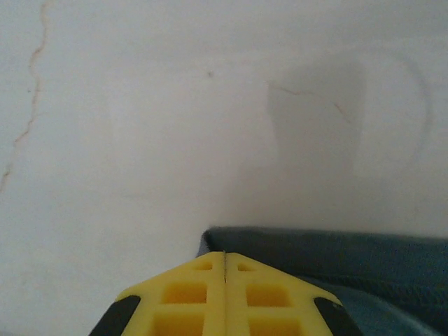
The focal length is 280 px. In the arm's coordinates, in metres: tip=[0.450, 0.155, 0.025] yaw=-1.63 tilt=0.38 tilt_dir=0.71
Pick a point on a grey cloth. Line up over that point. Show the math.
Grey cloth: at (389, 279)
Going straight down, the gripper lands at: (231, 257)
Gap right in the image ≈ 0.051 m
Gap up in the image ≈ 0.002 m
Image right, in the arm's axes = (cos(yaw), sin(yaw)) = (cos(-1.63), sin(-1.63)) = (-0.059, -0.998)
Image up, in the arm's axes = (-sin(yaw), cos(yaw)) = (0.998, -0.059)
Move = gap right × image right + gap up × image up = 0.051 × (-0.059, -0.998) + 0.002 × (0.998, -0.059) = (-0.001, -0.051) m
Target = tip + move = (0.450, 0.155) + (-0.001, -0.051) = (0.449, 0.104) m
Distance to move = √((-0.001)² + (-0.051)²) = 0.051 m
Already lined up (within 0.02 m)? 0.051 ≥ 0.02, so no
